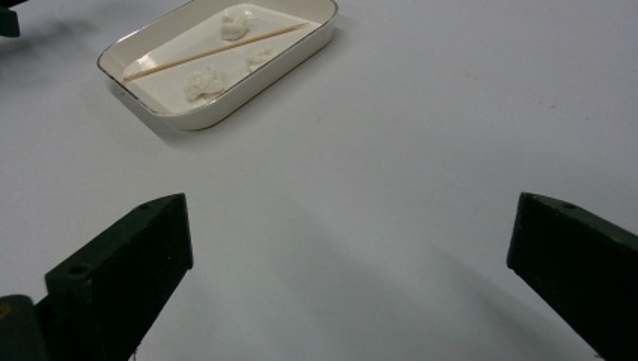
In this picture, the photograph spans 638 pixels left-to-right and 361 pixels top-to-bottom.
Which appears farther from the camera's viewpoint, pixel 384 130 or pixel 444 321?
pixel 384 130

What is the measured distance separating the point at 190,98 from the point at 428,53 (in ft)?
0.519

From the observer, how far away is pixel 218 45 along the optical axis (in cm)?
26.1

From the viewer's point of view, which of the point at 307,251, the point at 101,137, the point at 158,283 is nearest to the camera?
the point at 158,283

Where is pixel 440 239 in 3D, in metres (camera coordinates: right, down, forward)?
(0.047, 0.023, 0.126)

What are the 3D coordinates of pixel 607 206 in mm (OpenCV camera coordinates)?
(108, 10, 122)

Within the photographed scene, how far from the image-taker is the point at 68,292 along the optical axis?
54 mm

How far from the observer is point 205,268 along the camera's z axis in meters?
0.138

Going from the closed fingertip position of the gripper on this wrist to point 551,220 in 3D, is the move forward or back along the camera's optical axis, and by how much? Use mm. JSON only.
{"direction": "back", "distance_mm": 39}

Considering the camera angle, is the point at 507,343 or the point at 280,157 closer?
the point at 507,343

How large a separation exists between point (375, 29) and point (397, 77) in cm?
6.3

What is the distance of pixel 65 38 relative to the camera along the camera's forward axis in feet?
1.142

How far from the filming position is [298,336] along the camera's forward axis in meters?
0.114

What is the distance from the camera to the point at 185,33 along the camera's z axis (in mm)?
289

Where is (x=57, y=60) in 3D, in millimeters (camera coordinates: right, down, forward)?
(-252, -116, 315)

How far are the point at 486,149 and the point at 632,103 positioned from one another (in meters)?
0.072

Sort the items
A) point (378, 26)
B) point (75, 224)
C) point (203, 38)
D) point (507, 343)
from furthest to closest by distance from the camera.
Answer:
point (203, 38), point (378, 26), point (75, 224), point (507, 343)

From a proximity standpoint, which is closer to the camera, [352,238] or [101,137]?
[352,238]

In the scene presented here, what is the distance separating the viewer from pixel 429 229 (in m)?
0.130

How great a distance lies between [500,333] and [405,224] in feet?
0.158

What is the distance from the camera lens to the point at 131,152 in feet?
0.653

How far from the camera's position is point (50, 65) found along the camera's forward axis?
1.019 ft

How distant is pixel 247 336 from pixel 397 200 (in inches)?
3.14

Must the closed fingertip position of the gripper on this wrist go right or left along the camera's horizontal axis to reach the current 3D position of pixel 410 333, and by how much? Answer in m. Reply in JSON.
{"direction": "right", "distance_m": 0.021}

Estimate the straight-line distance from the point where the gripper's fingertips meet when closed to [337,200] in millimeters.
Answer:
35

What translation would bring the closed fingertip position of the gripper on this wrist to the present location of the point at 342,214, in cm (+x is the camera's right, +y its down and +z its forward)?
(0.2, 0.8, 3.0)

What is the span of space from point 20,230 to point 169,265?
15.6 cm
